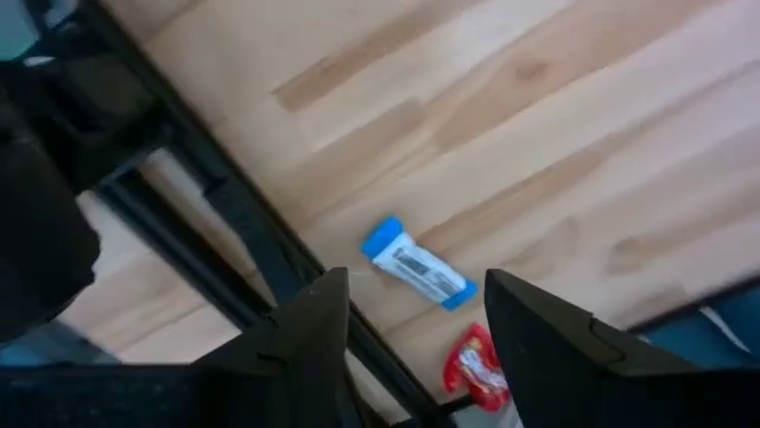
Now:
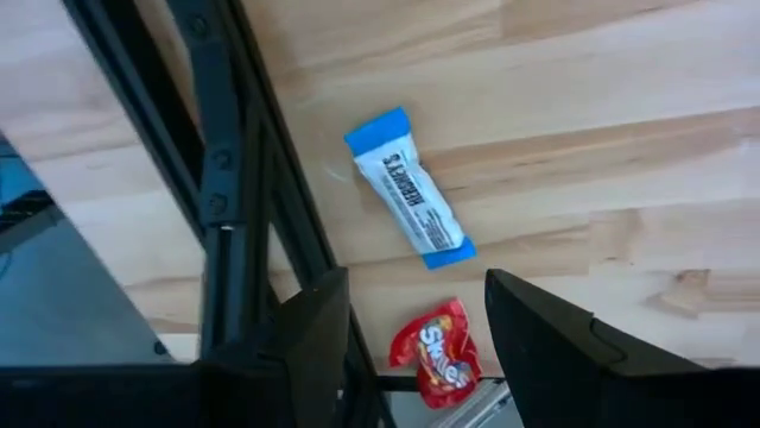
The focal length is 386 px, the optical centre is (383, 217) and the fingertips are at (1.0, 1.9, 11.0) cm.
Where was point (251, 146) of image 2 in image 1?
[305, 284]
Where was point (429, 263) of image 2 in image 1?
[447, 306]
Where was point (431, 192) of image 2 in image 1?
[432, 261]
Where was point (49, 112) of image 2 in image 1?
[125, 310]
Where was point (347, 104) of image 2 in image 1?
[352, 226]
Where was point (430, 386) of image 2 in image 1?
[484, 395]
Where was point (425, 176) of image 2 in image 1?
[424, 252]
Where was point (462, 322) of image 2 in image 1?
[487, 338]
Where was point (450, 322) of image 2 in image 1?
[479, 342]
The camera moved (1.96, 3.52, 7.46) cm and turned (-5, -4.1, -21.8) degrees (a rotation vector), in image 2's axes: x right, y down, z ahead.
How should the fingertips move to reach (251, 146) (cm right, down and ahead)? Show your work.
Same point in image 1: (305, 284)
Lens distortion: small
Without the rotation = (305, 284) rotated by (5, 4.1, 21.8) degrees = (321, 222)
Shift in y = 222 - 146 = 76 px
Pixels from centre = 222 - 217 = 5 px
Depth = (focal length * move down - pixels from centre * move ahead) / shift = (386 * 3.52 - 5 * 7.46) / 76 = (1358.72 - 37.3) / 76 = 1321.42 / 76 = 17.4 cm
Right of the camera = (x - centre x) * depth / focal length = (251 - 383) * 17.4 / 386 = -6.0 cm
Down from the camera = (y - centre y) * depth / focal length = (146 - 217) * 17.4 / 386 = -3.2 cm
From the fingertips = (right, down, depth) - fingertips = (-6.0, -3.2, 17.4) - (1.0, 1.9, 11.0) = (-7.0, -5.1, 6.4) cm
Between the fingers? no
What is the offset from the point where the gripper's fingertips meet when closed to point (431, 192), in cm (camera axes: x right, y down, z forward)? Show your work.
Same point in image 1: (432, 261)
Lens distortion: small
Without the rotation = (432, 261) rotated by (5, 4.1, 21.8) degrees = (446, 248)
Shift in y = 248 - 192 = 56 px
Pixels from centre = 248 - 217 = 31 px
Depth = (focal length * move down - pixels from centre * move ahead) / shift = (386 * 3.52 - 31 * 7.46) / 56 = (1358.72 - 231.26) / 56 = 1127.46 / 56 = 20.1 cm
Right of the camera = (x - centre x) * depth / focal length = (431 - 383) * 20.1 / 386 = 2.5 cm
Down from the camera = (y - centre y) * depth / focal length = (192 - 217) * 20.1 / 386 = -1.3 cm
From the fingertips = (right, down, depth) - fingertips = (2.5, -1.3, 20.1) - (1.0, 1.9, 11.0) = (1.5, -3.2, 9.1) cm
Between the fingers? no
